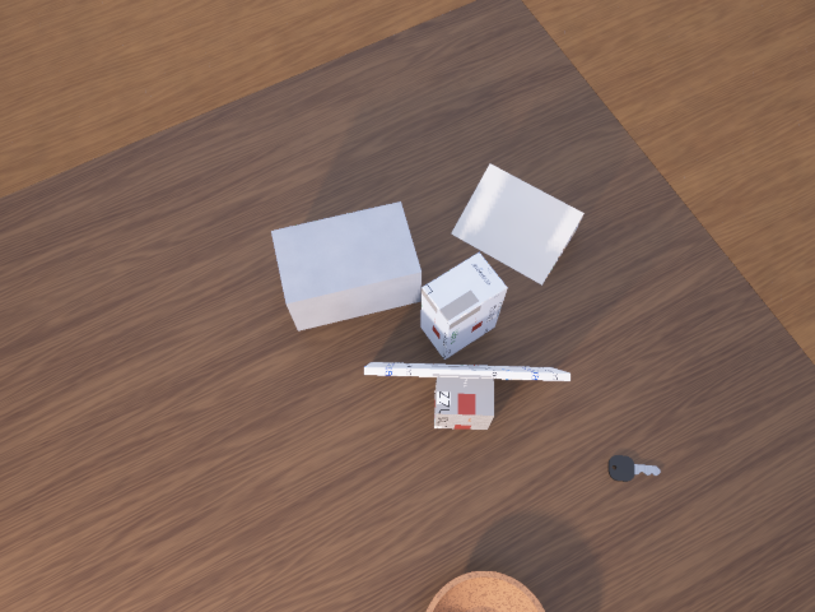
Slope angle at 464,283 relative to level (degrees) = 0
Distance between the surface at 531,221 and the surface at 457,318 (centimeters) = 16.9
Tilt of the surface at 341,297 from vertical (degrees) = 1
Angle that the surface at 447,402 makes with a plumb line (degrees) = 90
